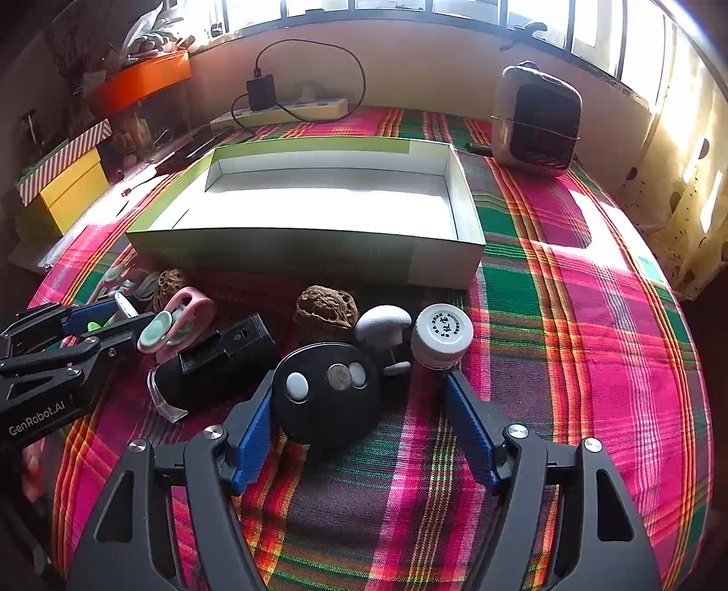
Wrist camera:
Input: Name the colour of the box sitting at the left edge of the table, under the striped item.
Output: Yellow
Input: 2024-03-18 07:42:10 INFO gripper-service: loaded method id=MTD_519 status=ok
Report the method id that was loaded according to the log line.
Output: The loaded method id was MTD_519.
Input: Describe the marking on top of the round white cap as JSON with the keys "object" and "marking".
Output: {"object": "round white cap", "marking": "small dark printed symbols arranged in a circle"}
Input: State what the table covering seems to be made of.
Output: Woven fabric
Input: Tell me the distance between the camera and the white jar cap seen at (442, 330). Measure in millimeters.
Output: Roughly 120 millimeters.
